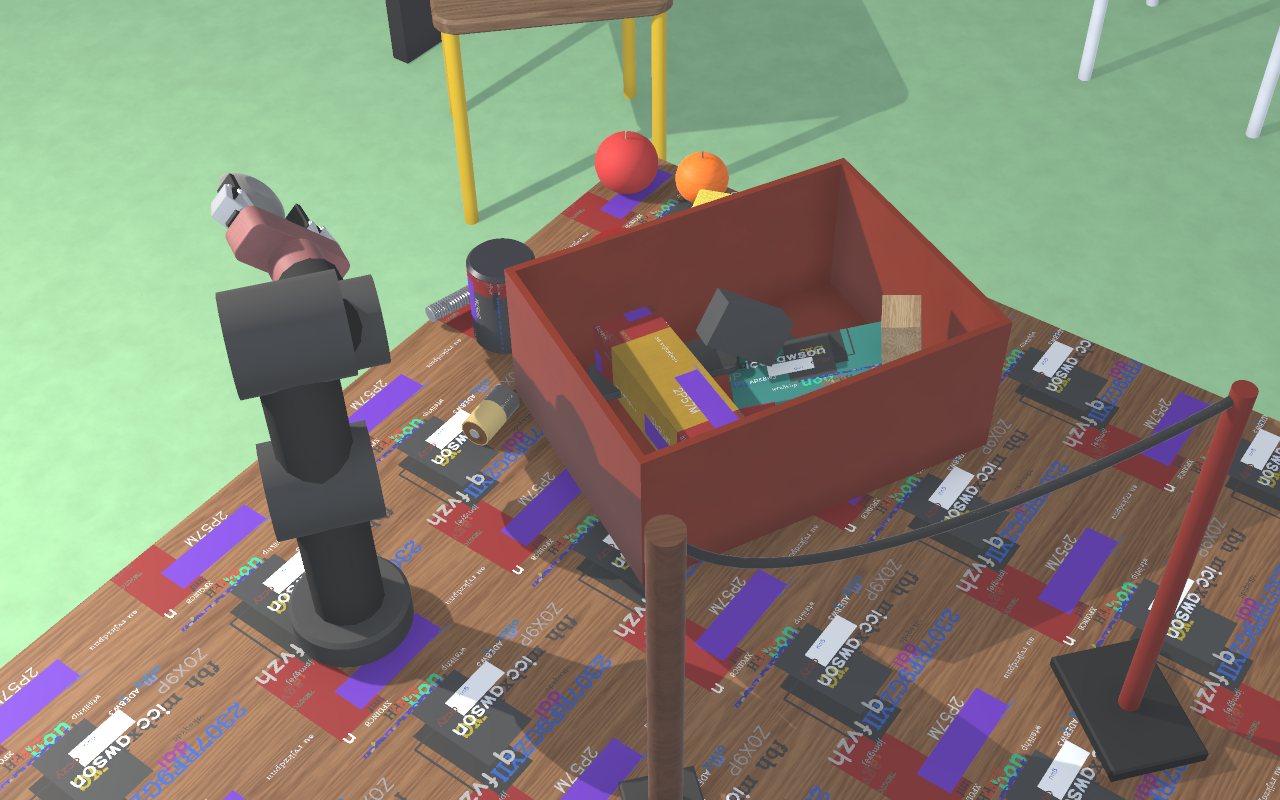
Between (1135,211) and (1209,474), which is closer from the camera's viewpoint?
(1209,474)

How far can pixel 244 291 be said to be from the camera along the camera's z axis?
1182 mm

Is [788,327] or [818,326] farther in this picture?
[818,326]

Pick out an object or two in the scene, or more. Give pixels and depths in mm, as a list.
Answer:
- box [659, 378]: 1518 mm
- battery [490, 415]: 1592 mm

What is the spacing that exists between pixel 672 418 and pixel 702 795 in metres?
0.36

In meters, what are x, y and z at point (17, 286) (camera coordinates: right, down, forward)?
(-1.191, -0.217, 2.951)

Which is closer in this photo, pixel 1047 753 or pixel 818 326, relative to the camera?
pixel 1047 753

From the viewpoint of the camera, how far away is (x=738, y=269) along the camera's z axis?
1.69 metres

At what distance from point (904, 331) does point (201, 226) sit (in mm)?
1951

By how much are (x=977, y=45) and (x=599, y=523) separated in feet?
7.66

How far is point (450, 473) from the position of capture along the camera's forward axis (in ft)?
5.17

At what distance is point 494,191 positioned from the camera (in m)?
3.15

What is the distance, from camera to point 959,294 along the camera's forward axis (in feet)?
5.03

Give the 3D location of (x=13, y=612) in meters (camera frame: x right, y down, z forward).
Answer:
(-0.973, 0.330, 2.397)

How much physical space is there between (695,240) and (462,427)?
31.4 cm

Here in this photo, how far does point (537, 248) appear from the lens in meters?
1.83

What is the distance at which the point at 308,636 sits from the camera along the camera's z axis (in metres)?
1.39

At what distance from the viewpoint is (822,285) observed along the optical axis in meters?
1.77
